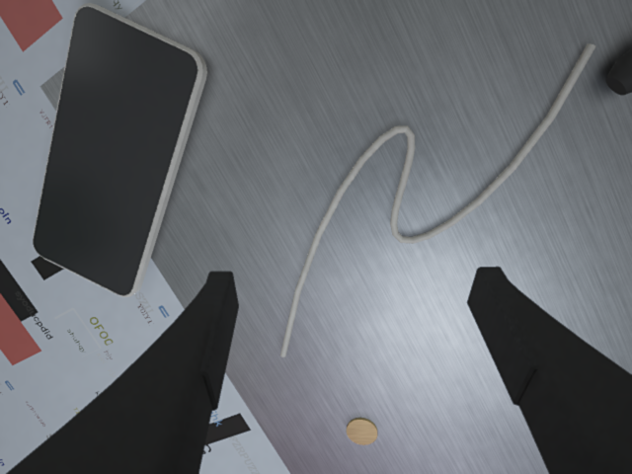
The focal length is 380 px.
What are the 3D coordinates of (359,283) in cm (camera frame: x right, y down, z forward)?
(2.5, 2.7, 21.9)

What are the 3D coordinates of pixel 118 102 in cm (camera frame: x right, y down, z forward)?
(-10.5, -7.2, 20.5)

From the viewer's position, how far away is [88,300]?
0.257 m

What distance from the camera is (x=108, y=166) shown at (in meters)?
0.217

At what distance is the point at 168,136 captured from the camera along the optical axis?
20.6 centimetres

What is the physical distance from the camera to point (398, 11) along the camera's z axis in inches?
7.01

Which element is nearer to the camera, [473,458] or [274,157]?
[274,157]

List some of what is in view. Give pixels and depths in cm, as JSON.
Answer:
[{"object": "phone", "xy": [115, 147], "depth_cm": 21.3}, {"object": "coin", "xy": [361, 431], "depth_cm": 24.5}]

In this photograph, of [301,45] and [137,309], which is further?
[137,309]

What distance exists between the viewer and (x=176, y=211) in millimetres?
226

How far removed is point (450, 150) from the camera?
0.191m

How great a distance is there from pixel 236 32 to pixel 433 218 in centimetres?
13.8

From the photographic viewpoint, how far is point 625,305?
0.197 metres

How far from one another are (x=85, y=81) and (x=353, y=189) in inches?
6.08

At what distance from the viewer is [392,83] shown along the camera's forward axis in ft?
0.613

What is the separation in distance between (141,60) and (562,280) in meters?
0.246

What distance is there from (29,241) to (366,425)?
0.250m
